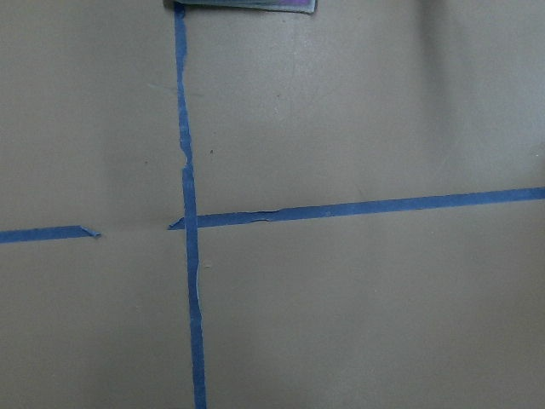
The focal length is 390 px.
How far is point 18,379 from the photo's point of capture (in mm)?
311

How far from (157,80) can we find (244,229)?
0.483 ft

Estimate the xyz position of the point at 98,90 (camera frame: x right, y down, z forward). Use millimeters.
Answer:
(-149, -95, 334)

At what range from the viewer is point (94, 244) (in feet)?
1.06

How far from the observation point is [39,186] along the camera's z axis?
1.067 ft

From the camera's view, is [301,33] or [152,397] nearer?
[152,397]

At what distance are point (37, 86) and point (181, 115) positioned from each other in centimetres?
12.5

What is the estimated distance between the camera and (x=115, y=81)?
0.34 meters

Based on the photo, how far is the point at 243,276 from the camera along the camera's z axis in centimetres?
32.2

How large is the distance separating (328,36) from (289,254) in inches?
7.54

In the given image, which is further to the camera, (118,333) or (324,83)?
(324,83)

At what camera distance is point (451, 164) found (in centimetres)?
33.4

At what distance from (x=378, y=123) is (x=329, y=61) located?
0.07 meters

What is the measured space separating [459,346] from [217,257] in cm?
21.0

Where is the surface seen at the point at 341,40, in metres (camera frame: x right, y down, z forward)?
(0.059, -0.142, 0.343)

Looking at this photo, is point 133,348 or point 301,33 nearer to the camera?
point 133,348

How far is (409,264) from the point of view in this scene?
1.069ft

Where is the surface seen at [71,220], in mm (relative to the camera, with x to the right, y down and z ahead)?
(-166, 14, 323)

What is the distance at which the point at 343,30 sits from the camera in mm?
343

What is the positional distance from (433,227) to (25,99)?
360 millimetres

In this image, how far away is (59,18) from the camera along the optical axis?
1.112 ft
